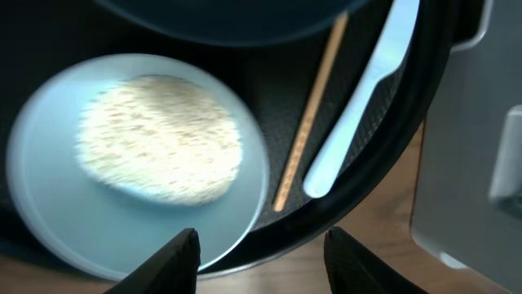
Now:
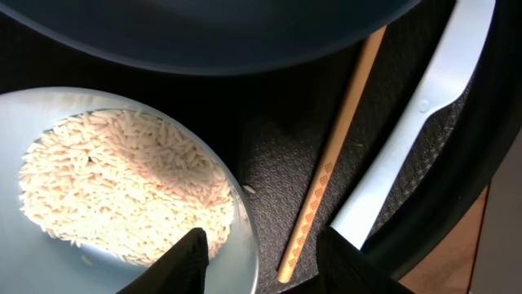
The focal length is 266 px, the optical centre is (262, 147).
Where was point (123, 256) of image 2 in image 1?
[153, 195]
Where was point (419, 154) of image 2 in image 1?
[373, 111]
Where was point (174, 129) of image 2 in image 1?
[199, 90]
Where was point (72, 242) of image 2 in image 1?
[113, 185]
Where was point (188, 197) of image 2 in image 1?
[207, 142]
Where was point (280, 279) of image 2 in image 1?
[275, 208]
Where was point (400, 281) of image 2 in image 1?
[363, 211]
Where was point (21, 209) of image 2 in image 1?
[75, 157]
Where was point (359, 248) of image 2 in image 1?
[332, 181]
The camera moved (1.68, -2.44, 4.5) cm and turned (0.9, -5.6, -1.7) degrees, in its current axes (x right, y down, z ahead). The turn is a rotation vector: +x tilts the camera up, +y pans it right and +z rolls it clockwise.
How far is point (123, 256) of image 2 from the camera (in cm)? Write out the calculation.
Same point in image 1: (153, 195)
Lens distortion: small
Corrected for the turn = (153, 195) rotated by (-0.9, 5.6, 1.7) degrees = (181, 195)
Shift in y = 195 - 256 = -61 px
Pixels from centre = 195 - 147 = 48 px
Depth = (focal length × move down - pixels from centre × move ahead) / shift = (266 × (-2.44) - 48 × 4.5) / (-61) = (-649.04 - 216) / (-61) = -865.04 / (-61) = 14.2 cm
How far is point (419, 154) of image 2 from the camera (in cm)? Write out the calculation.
Same point in image 1: (373, 111)
Lens distortion: small
Corrected for the turn = (373, 111) rotated by (-0.9, 5.6, 1.7) degrees = (406, 117)
Shift in y = 117 - 154 = -37 px
Pixels from centre = 117 - 147 = -30 px
Depth = (focal length × move down - pixels from centre × move ahead) / shift = (266 × (-2.44) - (-30) × 4.5) / (-37) = (-649.04 - (-135)) / (-37) = -514.04 / (-37) = 13.9 cm
